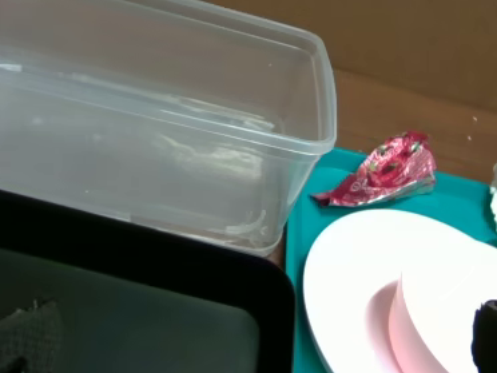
find the forward offset of the plate seen at (376, 284) from the fingertips along the approach axis
a. 6.5 in
b. 12.3 in
c. 3.4 in
Answer: a
Where does the tub seen at (80, 123) sit laterally compared with the fingertips?
a. right: 4.2 in
b. left: 4.2 in
Answer: b
What distance is the wrapper seen at (386, 173) from the robot's fingertips?
a. 25.4 in
b. 17.9 in
c. 36.2 in
d. 12.5 in
Answer: d
Is the gripper going to be short of the tub seen at (80, 123) even after moving 2.6 in in the direction it points?
a. No
b. Yes
Answer: b
